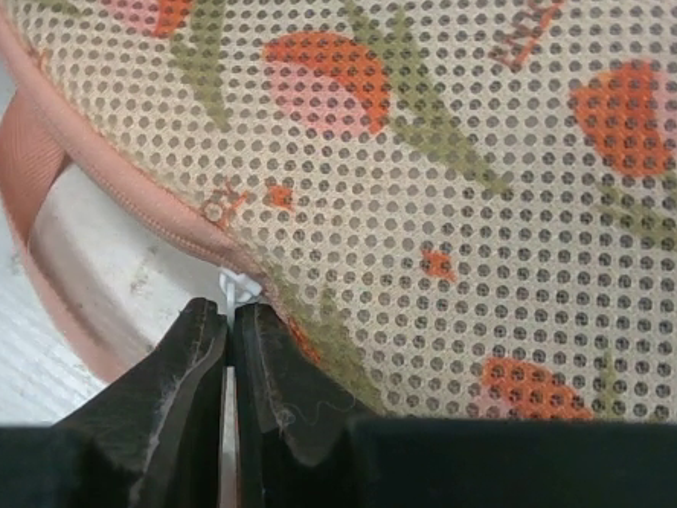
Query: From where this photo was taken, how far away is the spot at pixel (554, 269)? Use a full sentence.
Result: The spot at pixel (554, 269) is at a depth of 13.0 cm.
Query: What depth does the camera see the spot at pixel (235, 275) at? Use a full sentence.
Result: From where the picture was taken, the spot at pixel (235, 275) is about 13.2 cm away.
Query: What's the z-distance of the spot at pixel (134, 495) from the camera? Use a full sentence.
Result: Measured from the camera, the spot at pixel (134, 495) is 4.9 cm away.
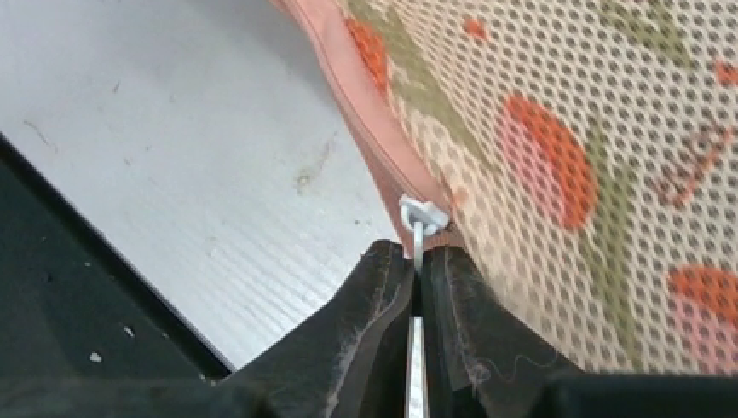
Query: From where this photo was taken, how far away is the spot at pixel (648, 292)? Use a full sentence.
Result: The spot at pixel (648, 292) is at a depth of 13.4 cm.
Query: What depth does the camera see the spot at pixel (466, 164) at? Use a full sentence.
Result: From where the picture was taken, the spot at pixel (466, 164) is about 14.1 cm away.
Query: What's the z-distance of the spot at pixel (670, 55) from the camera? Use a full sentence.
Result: Measured from the camera, the spot at pixel (670, 55) is 15.0 cm away.
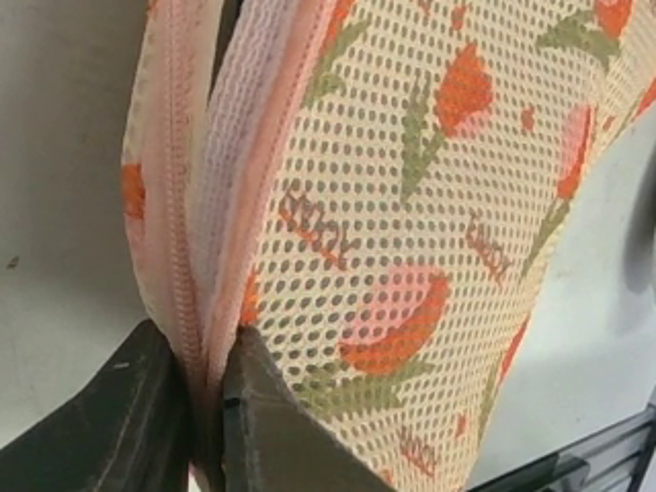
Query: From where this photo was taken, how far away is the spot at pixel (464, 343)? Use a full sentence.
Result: The spot at pixel (464, 343) is at a depth of 20.8 cm.
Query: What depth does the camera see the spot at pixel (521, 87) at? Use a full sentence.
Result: From where the picture was taken, the spot at pixel (521, 87) is about 21.3 cm away.
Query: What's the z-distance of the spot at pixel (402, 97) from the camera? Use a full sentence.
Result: Measured from the camera, the spot at pixel (402, 97) is 17.4 cm away.
